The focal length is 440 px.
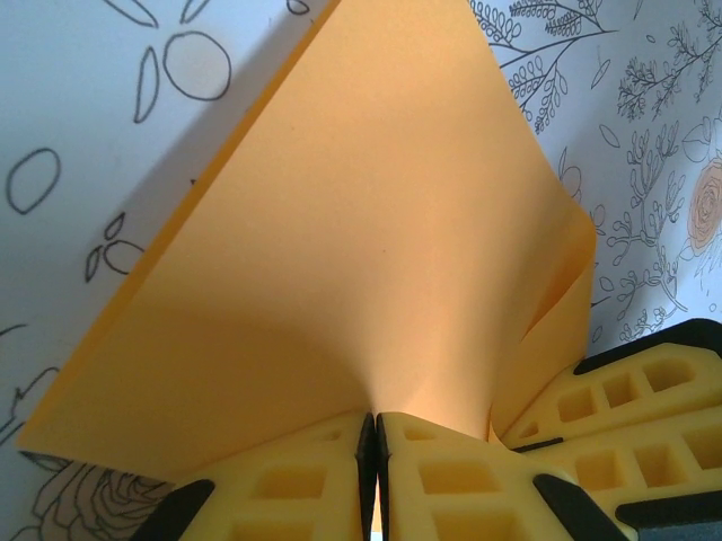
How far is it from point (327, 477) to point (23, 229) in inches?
2.06

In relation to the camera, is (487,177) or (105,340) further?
(487,177)

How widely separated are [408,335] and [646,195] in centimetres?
10.9

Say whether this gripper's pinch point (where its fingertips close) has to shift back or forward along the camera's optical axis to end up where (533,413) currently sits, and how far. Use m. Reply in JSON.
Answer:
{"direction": "forward", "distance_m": 0.032}

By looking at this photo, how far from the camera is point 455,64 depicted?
85 millimetres

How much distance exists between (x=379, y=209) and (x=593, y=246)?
8.3 cm

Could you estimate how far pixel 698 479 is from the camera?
3.44 inches

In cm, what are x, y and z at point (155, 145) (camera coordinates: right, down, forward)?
(-2.9, -1.7, 6.0)

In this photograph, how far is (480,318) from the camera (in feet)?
0.35

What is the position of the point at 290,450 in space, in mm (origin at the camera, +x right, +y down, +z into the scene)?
(-12, 29, 72)

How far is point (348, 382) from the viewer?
87 mm

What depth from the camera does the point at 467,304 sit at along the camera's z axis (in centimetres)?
10.4

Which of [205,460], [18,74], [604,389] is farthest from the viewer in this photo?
[604,389]

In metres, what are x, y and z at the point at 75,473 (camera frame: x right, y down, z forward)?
(-0.042, 0.029, 0.062)

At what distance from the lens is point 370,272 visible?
0.09 meters

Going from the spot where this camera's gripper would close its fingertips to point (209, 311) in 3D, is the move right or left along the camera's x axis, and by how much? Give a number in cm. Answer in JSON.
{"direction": "left", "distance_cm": 2.6}

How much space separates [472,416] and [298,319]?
0.204 feet

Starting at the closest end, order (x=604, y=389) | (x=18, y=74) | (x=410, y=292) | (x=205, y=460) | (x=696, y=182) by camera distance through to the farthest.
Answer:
(x=18, y=74) → (x=205, y=460) → (x=410, y=292) → (x=604, y=389) → (x=696, y=182)

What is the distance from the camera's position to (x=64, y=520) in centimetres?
6.3

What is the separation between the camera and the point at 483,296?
0.352 ft

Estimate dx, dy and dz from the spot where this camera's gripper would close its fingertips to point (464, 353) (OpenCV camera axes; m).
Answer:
(0.022, -0.014, 0.014)

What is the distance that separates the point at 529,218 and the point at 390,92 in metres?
0.05

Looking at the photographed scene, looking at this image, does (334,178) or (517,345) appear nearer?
(334,178)

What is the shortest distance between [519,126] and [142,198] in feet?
0.27

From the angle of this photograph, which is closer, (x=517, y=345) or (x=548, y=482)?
(x=548, y=482)

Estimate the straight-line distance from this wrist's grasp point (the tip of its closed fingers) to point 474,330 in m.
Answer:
0.04

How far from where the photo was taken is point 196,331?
0.220ft
